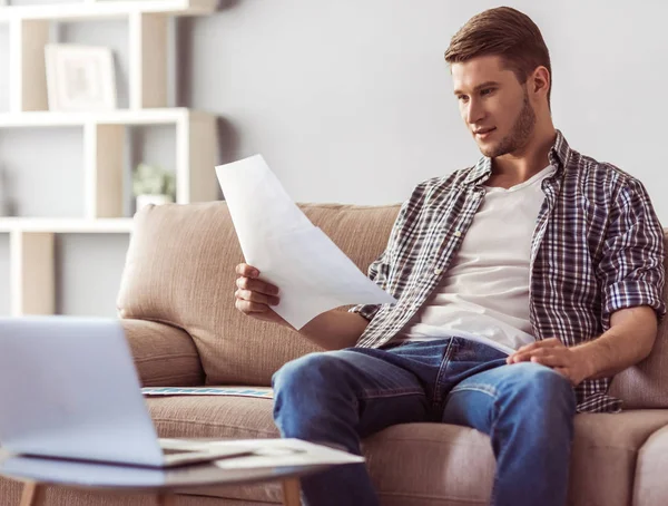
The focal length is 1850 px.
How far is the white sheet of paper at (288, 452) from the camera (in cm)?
274.0
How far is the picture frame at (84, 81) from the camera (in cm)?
484.4
